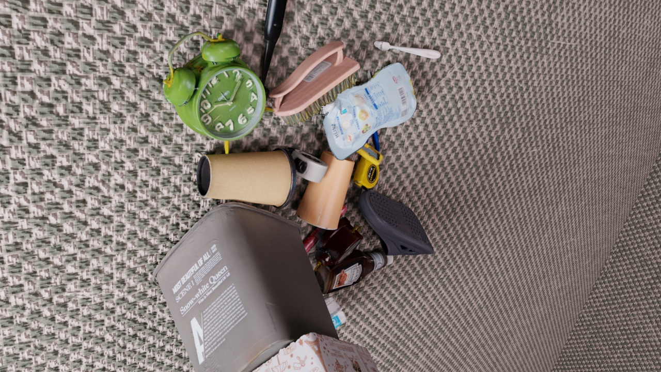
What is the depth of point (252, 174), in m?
0.655
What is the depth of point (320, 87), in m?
0.678
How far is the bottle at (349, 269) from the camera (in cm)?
100.6
